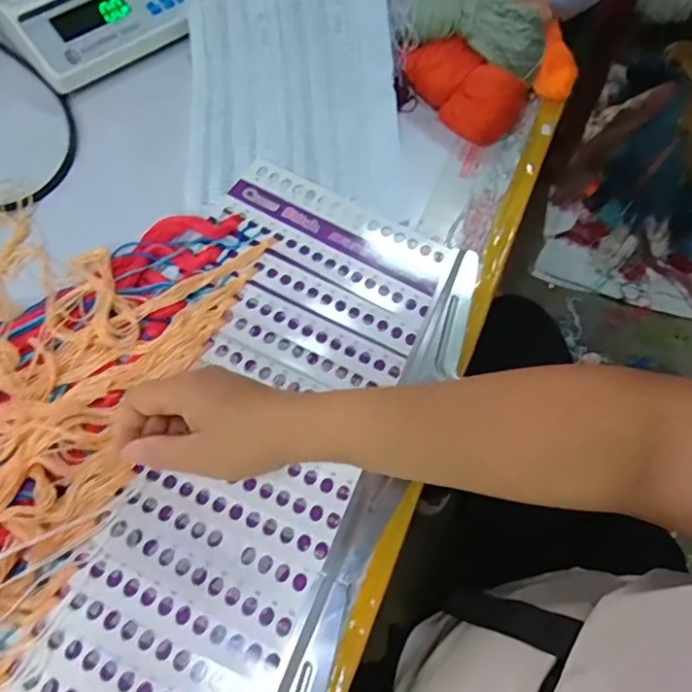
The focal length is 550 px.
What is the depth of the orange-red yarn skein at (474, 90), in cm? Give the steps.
Edges: (408, 52), (514, 125)
True size ≈ 13.1 cm
Apparent size = √((514 − 408)² + (125 − 52)²) = 129 px
Distance from the camera = focal length × true size ÷ apparent size = 550 × 13.1 ÷ 129 = 55.9 cm
